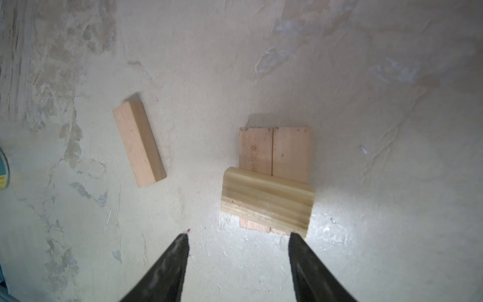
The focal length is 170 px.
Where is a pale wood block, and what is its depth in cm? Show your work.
Pixel: (129, 113)
Endpoints: (124, 145), (153, 135)
Apparent size = sqrt((153 - 124)^2 + (145 - 135)^2) = 31 px
True size ≈ 2.8 cm
Depth = focal length * true size / apparent size = 170 * 2.8 / 31 = 15.4 cm
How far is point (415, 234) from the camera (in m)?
0.11
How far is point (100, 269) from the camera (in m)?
0.24
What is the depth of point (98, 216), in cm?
22.0
